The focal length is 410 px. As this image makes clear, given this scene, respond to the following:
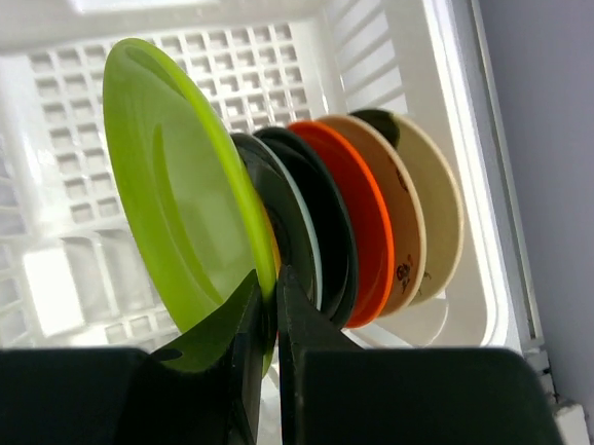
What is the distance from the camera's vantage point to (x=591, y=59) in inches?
14.77

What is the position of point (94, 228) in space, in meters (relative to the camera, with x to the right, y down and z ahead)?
(-0.161, 0.005, 0.317)

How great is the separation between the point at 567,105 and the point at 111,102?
41.8 cm

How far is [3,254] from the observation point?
0.24 meters

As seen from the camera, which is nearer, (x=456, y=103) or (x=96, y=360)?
(x=96, y=360)

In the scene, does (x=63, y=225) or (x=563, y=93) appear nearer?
(x=63, y=225)

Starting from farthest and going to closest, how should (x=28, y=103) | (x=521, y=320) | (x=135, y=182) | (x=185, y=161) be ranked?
1. (x=521, y=320)
2. (x=28, y=103)
3. (x=135, y=182)
4. (x=185, y=161)

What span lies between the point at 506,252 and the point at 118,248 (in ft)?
1.36

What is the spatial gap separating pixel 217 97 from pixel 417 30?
169 millimetres

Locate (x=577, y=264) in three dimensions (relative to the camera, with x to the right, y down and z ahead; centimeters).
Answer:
(30.0, 4.5, 43.8)

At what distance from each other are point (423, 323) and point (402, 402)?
298 millimetres

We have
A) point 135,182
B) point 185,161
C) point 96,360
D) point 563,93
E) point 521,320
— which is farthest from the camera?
point 521,320

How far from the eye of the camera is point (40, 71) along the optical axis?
303mm

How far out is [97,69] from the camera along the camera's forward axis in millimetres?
316

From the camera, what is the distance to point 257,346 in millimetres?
86

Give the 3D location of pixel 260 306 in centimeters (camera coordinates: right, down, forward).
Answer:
(-0.9, 2.1, 10.3)

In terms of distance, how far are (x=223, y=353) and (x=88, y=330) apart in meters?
0.29

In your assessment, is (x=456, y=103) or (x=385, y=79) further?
(x=385, y=79)

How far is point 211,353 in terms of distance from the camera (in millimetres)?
73

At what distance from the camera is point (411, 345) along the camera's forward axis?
30.6 cm

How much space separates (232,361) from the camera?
7.0 cm

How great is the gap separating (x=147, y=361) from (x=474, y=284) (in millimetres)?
274

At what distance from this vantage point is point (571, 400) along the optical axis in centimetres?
48.7
